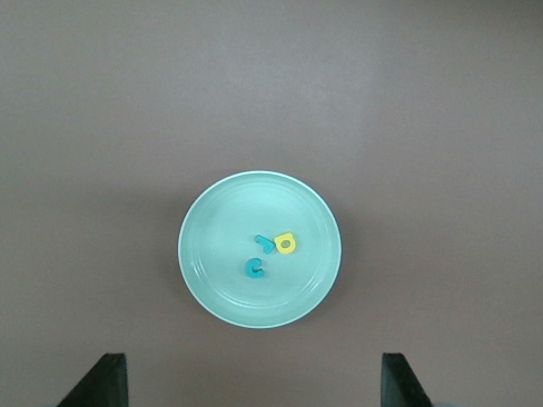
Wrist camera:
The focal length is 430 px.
> How far to the side of the end effector does the green plate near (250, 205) lie? Reply in plain English.
For the green plate: 1 inch left.
> what's the forward distance to the green plate from the fingertips along the approach axis
Reply in plain English.
Approximately 15 inches.
